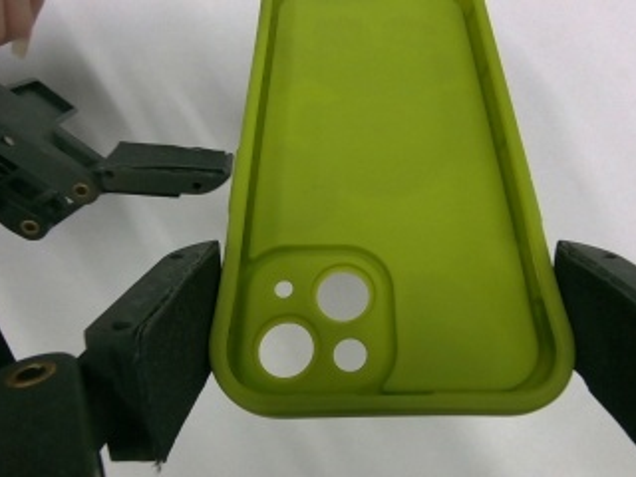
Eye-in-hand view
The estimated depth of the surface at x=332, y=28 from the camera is 13 centimetres.
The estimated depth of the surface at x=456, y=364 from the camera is 8 centimetres.
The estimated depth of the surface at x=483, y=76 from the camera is 12 centimetres.
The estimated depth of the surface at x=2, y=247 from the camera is 23 centimetres.
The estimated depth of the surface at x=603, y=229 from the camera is 21 centimetres.
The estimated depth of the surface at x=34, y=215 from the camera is 15 centimetres.
